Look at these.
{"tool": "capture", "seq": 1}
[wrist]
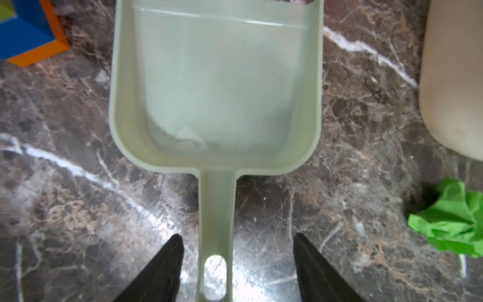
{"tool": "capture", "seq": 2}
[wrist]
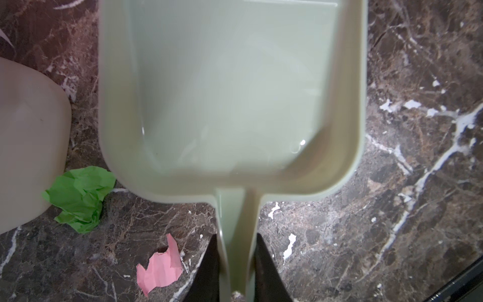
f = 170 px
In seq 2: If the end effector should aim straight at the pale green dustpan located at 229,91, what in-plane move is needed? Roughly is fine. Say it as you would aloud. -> Left zero centimetres, then up seven centimetres
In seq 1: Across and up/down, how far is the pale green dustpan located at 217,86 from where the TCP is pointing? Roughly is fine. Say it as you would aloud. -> Left one centimetre, then up seven centimetres
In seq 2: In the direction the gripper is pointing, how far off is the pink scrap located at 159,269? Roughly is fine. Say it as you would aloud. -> Six centimetres
